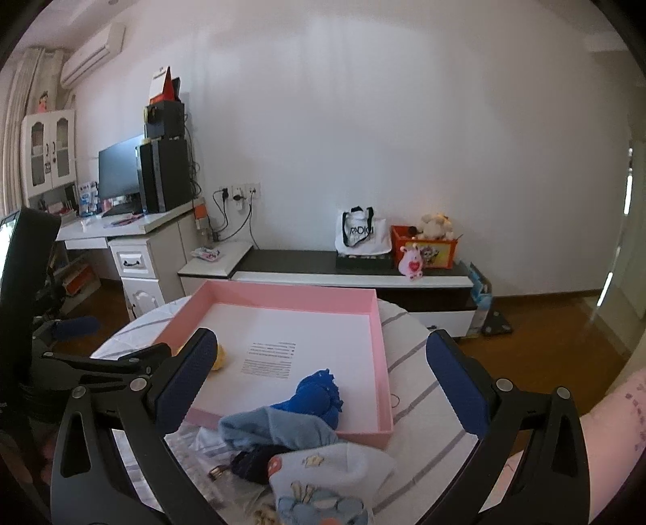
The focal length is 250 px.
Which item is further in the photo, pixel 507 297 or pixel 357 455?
pixel 507 297

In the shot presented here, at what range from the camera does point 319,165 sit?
1427 millimetres

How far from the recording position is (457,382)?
0.072 meters

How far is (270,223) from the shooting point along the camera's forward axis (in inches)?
63.42

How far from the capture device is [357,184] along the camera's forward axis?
1.455 meters

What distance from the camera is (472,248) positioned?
1550mm

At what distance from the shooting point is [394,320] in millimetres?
358

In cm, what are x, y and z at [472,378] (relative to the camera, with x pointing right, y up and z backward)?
(5.1, -4.0, -6.5)

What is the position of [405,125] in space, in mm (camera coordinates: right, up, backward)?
(506, 800, -1273)

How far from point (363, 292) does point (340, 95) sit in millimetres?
1334

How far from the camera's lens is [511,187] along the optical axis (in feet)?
4.353

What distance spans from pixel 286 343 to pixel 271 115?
142.4 cm

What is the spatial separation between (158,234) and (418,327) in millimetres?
1195

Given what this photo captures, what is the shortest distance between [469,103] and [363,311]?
5.201ft

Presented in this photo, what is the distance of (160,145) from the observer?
1.012 meters

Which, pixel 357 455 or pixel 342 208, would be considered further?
pixel 342 208

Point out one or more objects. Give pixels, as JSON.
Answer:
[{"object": "patterned sock", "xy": [323, 485]}, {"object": "yellow crochet toy", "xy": [220, 358]}]

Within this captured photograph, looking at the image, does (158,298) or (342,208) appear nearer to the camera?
(158,298)
